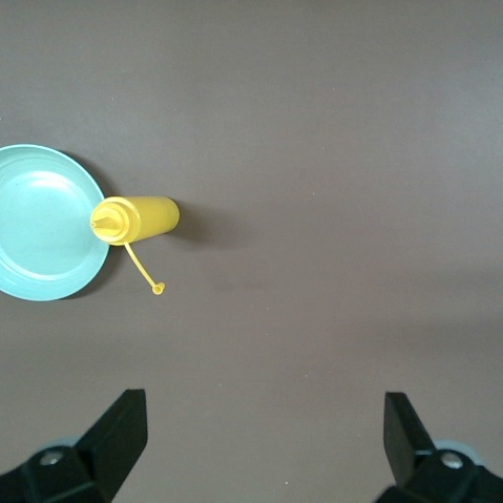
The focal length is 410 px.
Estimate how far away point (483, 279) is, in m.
0.54
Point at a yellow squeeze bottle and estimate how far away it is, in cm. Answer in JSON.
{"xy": [123, 219], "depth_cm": 38.5}
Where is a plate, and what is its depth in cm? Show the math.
Location: (27, 198)
Edge pixels: (32, 145), (32, 299)
Size in the image = 299 − 145 = 154 px
True size ≈ 19.7 cm
Distance = focal length × true size ÷ size in the image = 410 × 19.7 ÷ 154 = 52.4 cm
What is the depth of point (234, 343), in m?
0.56
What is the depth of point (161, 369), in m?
0.56
